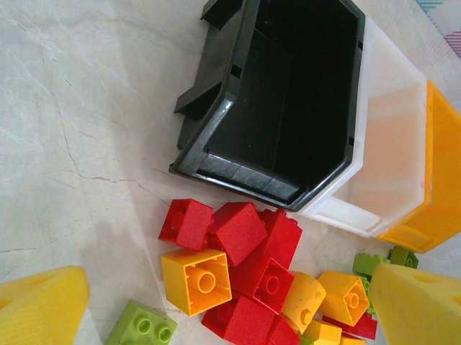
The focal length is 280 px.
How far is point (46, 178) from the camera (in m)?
0.171
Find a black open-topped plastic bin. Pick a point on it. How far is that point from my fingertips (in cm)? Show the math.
Where the fingertips would meet: at (228, 280), depth ~ 9.3 cm
Black open-topped plastic bin: at (269, 106), depth ~ 27.7 cm
Forward = object depth - fingertip depth = 27.7 - 9.3 = 18.4 cm
Right of the fingertips ~ 4.2 cm
Down from the fingertips ~ -10.1 cm
Total distance = sqrt(forward**2 + right**2 + down**2) = sqrt(18.4**2 + 4.2**2 + (-10.1)**2) = 21.4 cm
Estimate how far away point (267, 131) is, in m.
0.272
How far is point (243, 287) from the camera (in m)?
0.208
